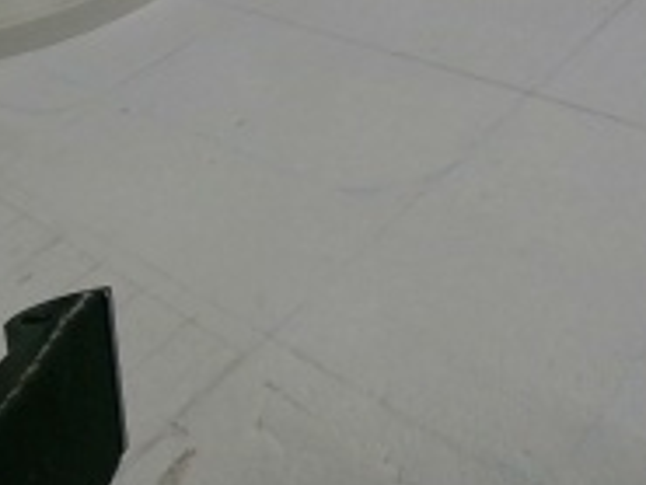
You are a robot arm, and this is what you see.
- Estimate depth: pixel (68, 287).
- Pixel (68, 287) has a depth from the camera of 20.5 centimetres.
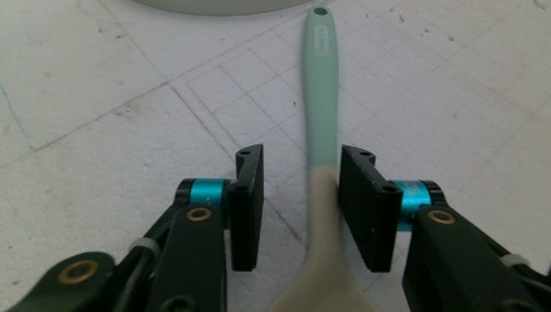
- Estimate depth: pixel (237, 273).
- Pixel (237, 273) has a depth from the camera of 9.8 centimetres.
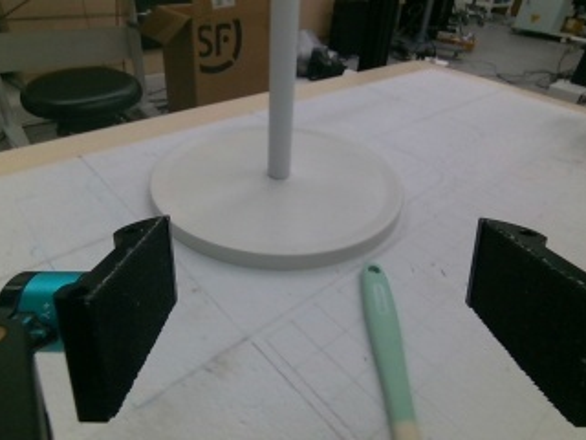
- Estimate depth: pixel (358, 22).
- Pixel (358, 22) has a depth from the camera of 316.6 centimetres.
